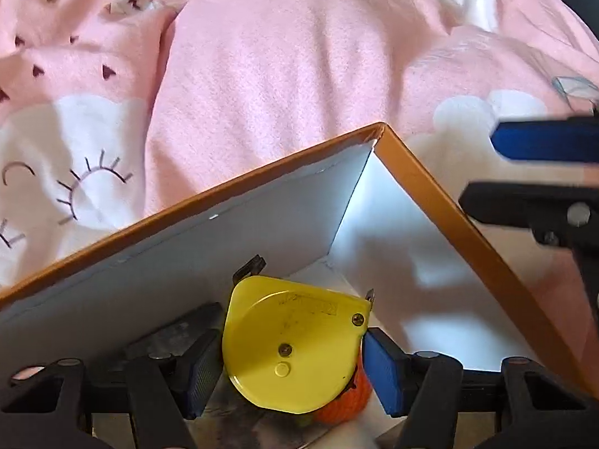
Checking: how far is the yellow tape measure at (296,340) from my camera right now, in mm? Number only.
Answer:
123
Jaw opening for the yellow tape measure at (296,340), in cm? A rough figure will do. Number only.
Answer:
4
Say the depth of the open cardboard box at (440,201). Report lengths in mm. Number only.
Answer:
134
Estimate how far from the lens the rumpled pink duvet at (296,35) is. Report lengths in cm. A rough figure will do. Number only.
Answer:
23
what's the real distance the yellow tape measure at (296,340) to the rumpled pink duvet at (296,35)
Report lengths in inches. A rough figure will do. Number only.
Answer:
7
